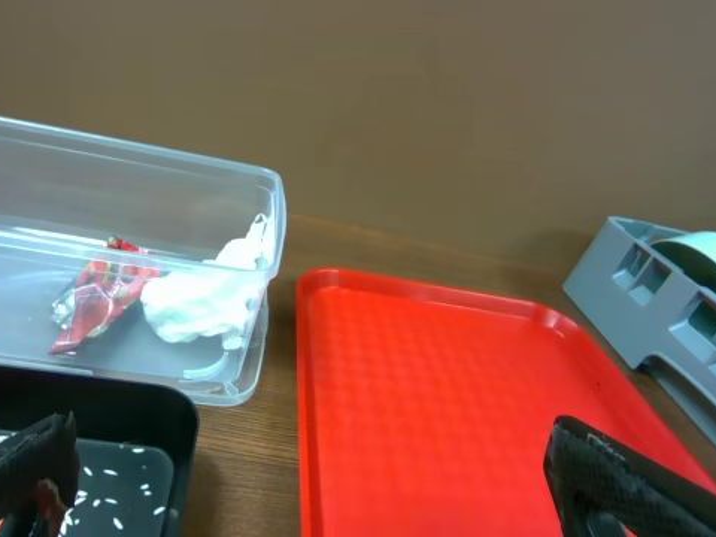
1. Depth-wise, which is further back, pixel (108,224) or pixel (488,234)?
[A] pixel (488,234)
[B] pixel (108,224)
A
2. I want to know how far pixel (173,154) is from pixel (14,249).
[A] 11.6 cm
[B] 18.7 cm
B
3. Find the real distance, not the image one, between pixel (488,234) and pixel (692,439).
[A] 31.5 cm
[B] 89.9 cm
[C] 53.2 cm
A
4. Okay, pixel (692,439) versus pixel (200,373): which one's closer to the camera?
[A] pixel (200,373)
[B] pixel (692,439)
A
